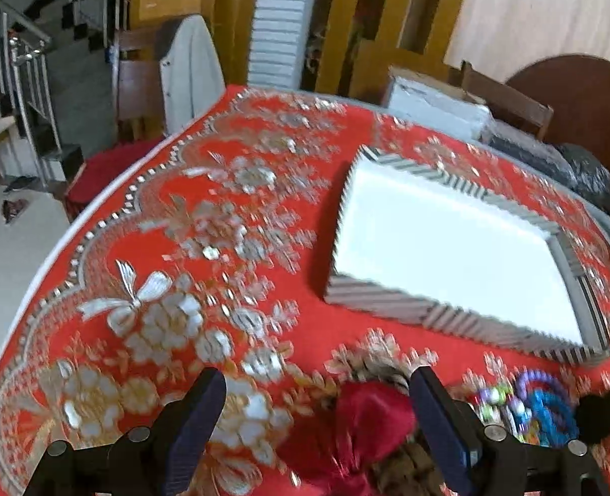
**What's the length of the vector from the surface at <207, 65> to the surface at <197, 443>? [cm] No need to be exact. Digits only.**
115

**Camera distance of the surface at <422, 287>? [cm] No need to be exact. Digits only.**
27

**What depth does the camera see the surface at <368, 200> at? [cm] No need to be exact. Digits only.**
35

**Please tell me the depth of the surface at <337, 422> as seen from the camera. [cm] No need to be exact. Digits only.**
15

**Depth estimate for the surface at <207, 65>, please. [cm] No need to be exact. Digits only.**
92

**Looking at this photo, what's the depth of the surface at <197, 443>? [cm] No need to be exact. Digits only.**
7

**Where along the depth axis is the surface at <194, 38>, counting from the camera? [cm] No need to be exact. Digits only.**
84

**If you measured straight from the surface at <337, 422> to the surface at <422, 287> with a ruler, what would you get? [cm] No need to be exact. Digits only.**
16

